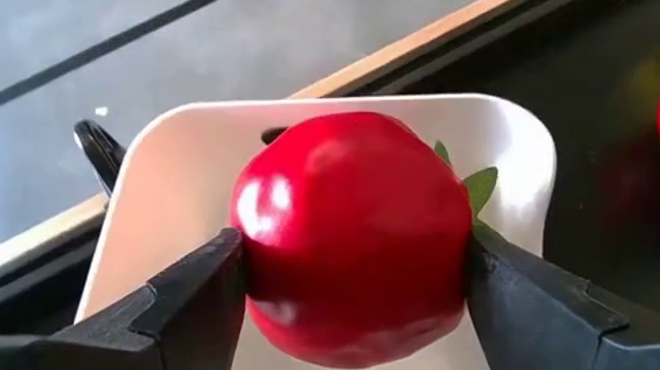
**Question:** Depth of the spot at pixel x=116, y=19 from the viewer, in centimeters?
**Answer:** The camera is 161.5 cm from the spot at pixel x=116, y=19.

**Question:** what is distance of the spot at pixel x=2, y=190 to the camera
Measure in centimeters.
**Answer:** The camera is 133.8 cm from the spot at pixel x=2, y=190.

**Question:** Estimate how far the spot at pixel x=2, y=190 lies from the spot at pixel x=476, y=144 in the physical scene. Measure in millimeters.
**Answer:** ~1600 mm

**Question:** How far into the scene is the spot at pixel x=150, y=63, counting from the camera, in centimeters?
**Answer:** Estimated at 149.4 cm.

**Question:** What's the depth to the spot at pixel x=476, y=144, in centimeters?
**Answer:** The camera is 15.0 cm from the spot at pixel x=476, y=144.

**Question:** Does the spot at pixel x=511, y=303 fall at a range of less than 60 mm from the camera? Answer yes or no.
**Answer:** No.

